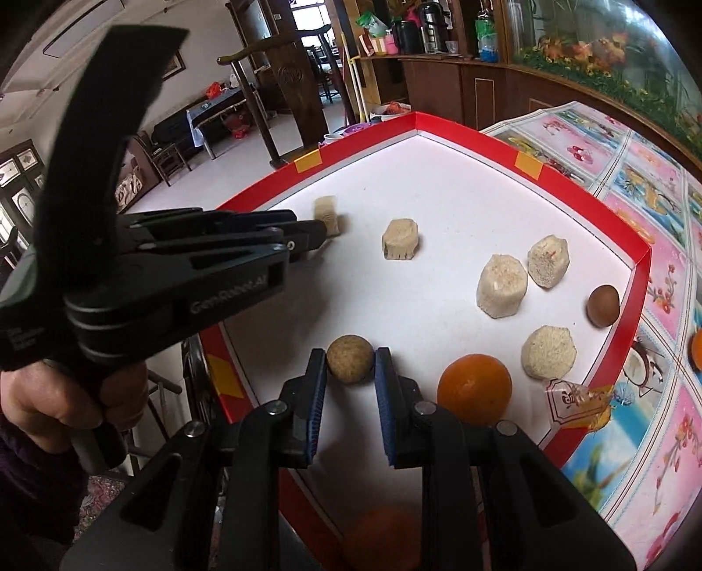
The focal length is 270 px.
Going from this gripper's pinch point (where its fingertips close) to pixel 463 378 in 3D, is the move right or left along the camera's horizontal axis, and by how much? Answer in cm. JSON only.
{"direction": "right", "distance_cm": 4.3}

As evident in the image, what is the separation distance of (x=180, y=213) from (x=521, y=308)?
8.03 inches

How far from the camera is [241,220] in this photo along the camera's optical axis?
149 mm

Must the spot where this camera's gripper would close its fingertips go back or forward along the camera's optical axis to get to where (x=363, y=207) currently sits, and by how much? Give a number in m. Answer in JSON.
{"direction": "forward", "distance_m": 0.062}

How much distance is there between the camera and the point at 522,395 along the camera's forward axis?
0.099 m

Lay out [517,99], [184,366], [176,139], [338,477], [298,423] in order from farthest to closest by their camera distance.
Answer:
1. [176,139]
2. [517,99]
3. [184,366]
4. [338,477]
5. [298,423]

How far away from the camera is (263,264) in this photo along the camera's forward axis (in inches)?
3.55

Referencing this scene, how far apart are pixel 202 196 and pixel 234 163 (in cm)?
59.1

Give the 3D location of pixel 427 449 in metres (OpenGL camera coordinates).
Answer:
(0.022, -0.044, -0.063)

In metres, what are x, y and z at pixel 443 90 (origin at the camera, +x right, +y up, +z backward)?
(0.507, 1.053, -1.079)

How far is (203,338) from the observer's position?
0.413 ft

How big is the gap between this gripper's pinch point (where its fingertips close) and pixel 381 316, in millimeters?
29

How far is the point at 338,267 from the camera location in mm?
163

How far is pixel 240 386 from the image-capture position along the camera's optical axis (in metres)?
0.122

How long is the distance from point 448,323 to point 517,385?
4.8cm

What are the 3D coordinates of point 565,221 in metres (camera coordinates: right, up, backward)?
(0.164, 0.051, -0.149)

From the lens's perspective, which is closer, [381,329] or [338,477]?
[338,477]

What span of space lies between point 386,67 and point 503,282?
2.083m

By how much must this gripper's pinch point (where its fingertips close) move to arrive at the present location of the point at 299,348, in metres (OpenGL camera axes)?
(-0.026, 0.006, -0.009)

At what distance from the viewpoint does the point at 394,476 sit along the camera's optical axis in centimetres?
9.5

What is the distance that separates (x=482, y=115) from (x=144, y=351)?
5.154 ft

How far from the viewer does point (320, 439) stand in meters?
0.110

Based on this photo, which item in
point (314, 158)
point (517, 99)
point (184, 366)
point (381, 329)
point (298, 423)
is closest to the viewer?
point (298, 423)

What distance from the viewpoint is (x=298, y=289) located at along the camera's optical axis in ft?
0.524

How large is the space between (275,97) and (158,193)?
2114 millimetres

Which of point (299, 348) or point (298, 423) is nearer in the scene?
point (298, 423)

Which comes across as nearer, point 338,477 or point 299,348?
point 338,477
